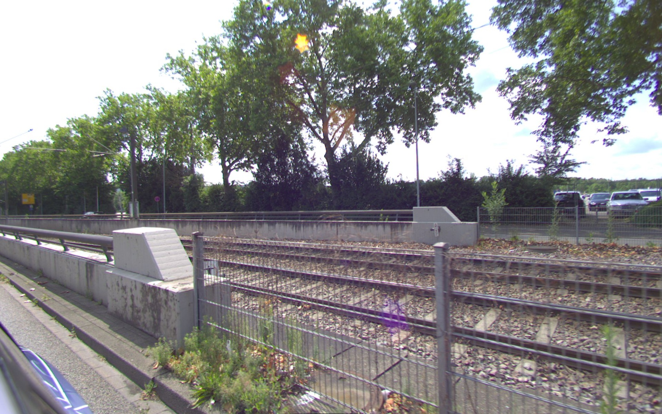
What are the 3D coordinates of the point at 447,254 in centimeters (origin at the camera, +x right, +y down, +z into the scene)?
(365, 143, 1037)

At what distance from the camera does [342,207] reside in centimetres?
2611

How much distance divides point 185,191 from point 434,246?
34.0 m

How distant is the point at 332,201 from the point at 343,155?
12.7 feet

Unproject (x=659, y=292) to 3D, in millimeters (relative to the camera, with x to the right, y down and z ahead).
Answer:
(4987, 1251, 5146)

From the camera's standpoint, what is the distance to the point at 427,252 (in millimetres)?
10744

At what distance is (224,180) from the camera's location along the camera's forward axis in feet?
120

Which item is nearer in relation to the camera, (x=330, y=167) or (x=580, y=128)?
(x=580, y=128)

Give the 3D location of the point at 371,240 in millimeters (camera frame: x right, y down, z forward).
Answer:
(1680, 1251, 12721)

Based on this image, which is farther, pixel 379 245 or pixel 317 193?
pixel 317 193

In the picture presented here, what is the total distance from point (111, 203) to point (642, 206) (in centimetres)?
6941

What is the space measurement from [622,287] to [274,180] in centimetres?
2811

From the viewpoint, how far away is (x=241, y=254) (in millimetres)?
13091

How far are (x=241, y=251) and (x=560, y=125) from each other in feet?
54.2

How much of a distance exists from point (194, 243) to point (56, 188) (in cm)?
8138

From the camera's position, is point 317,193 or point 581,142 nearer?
point 581,142

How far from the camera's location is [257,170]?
1417 inches

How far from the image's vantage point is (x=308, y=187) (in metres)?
29.5

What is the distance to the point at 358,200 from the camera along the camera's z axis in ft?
82.5

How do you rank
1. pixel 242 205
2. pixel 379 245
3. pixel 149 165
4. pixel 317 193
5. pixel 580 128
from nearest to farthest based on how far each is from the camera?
pixel 379 245 < pixel 580 128 < pixel 317 193 < pixel 242 205 < pixel 149 165

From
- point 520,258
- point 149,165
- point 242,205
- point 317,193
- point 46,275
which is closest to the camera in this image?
point 46,275

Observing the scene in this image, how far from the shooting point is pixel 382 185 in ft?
86.3

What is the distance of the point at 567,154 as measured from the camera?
56.9 feet
